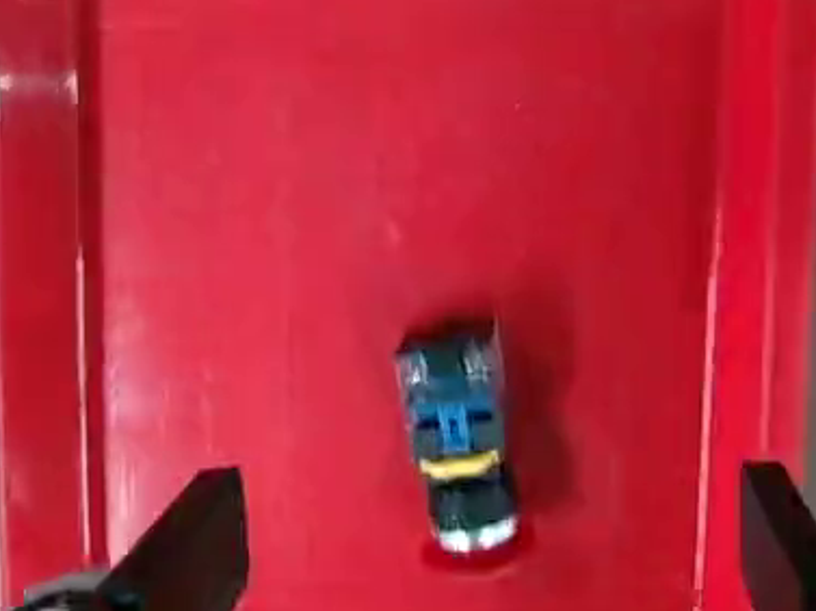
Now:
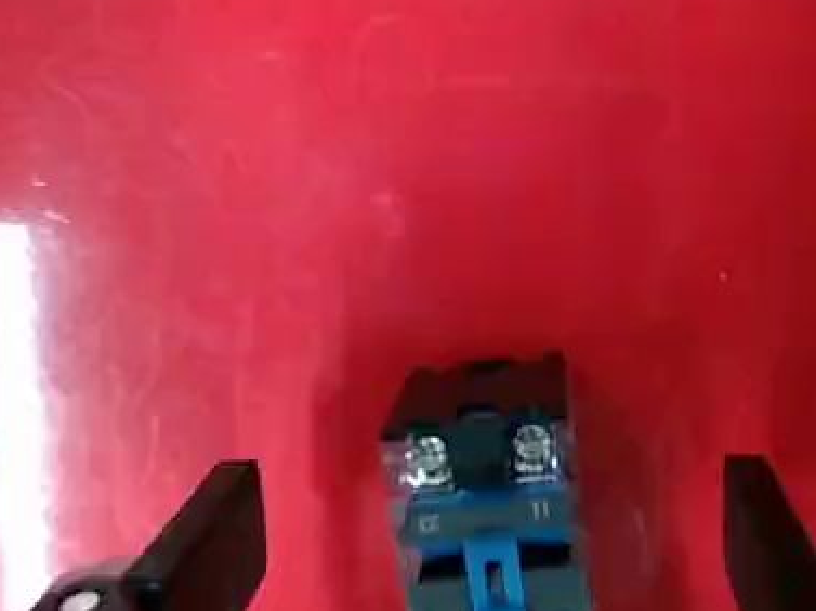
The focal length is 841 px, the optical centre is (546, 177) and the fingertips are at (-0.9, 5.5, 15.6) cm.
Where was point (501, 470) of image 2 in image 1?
[457, 373]
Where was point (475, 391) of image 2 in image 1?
[442, 336]
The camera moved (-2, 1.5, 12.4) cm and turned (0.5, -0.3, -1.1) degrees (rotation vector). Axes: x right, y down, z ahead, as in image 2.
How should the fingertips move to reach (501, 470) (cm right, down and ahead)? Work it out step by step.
In image 1: (457, 373)
Lens distortion: small
Corrected for the turn = (457, 373) rotated by (-0.5, 0.3, 1.1) degrees = (457, 379)
Shift in y = 379 − 470 = -91 px
Pixels from centre = 379 − 177 = 202 px
Depth = (focal length × move down − pixels from centre × move ahead) / shift = (841 × 1.5 − 202 × 12.4) / (-91) = (1261.5 − 2504.8) / (-91) = -1243.3 / (-91) = 13.7 cm
Right of the camera = (x − centre x) × depth / focal length = (501 − 546) × 13.7 / 841 = -0.7 cm
Down from the camera = (y − centre y) × depth / focal length = (470 − 177) × 13.7 / 841 = 4.8 cm
From the fingertips = (right, down, depth) − fingertips = (-0.7, 4.8, 13.7) − (-0.9, 5.5, 15.6) = (0.2, -0.7, -1.9) cm
Would closing now pinch that exact spot? yes
